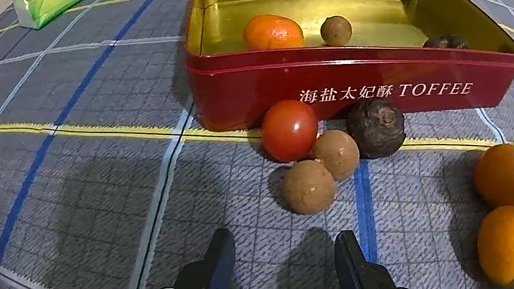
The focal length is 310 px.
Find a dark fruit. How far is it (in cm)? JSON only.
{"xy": [376, 123], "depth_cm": 15.4}
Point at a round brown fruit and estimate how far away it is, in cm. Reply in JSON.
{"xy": [310, 186], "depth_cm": 13.2}
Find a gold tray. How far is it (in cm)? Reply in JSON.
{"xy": [398, 4], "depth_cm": 29.3}
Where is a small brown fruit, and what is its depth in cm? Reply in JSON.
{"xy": [335, 31], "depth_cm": 21.7}
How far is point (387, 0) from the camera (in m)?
0.294
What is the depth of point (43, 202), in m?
0.142
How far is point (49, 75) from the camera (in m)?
0.218
